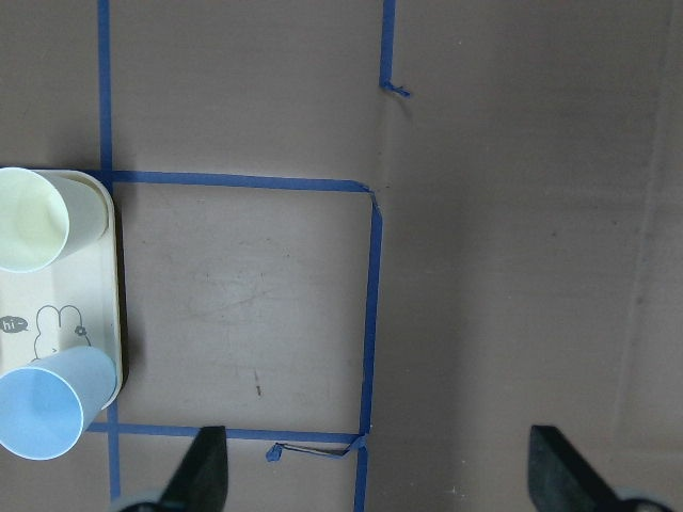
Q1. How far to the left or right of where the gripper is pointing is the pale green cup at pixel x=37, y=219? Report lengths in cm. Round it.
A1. 29 cm left

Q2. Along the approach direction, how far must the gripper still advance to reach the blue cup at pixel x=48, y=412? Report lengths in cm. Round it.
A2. 26 cm

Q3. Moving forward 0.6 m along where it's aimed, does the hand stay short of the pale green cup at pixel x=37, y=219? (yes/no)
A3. no

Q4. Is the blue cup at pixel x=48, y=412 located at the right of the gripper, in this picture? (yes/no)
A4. no

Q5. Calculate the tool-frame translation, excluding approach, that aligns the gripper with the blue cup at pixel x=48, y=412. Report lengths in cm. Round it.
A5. 27 cm left / 11 cm down

